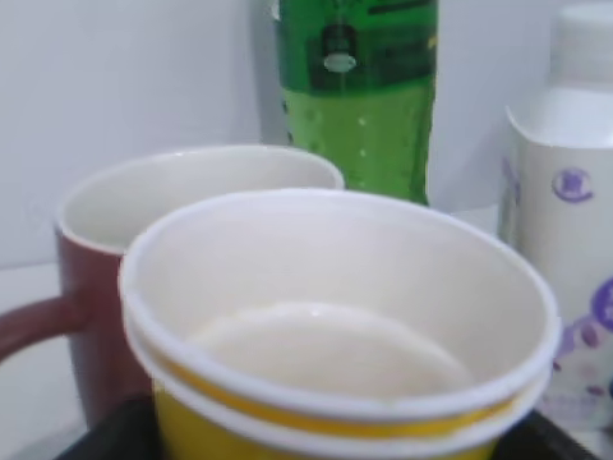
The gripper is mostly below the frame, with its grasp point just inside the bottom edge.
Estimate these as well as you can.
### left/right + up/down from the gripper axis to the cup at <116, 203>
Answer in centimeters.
left 5.9 cm; up 2.6 cm

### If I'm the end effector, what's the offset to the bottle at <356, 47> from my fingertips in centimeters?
right 1.3 cm; up 6.8 cm; forward 12.2 cm

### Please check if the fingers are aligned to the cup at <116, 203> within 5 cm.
no

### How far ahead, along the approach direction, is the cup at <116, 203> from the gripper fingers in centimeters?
roughly 7.8 cm

